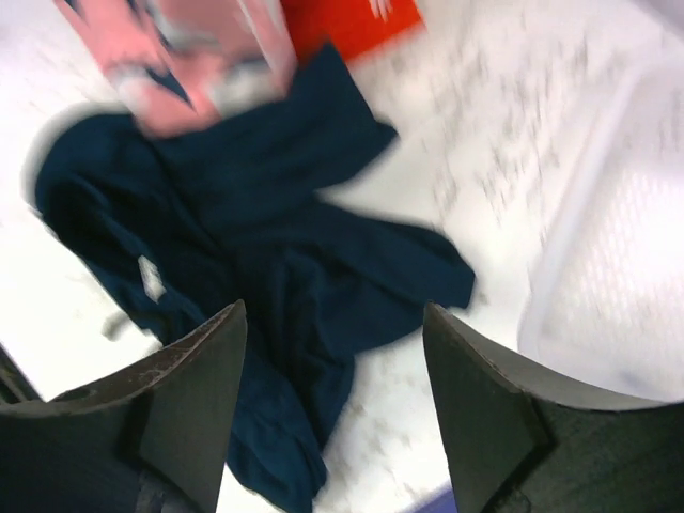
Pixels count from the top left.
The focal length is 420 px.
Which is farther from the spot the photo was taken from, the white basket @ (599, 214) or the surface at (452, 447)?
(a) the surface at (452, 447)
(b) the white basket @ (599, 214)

b

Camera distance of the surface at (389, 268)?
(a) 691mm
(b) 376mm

b

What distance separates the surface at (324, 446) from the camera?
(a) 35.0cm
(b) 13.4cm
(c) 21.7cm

a

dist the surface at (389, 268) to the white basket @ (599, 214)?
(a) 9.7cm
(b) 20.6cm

b

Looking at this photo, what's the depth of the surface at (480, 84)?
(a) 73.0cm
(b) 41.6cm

b

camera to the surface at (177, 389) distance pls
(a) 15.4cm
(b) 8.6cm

b

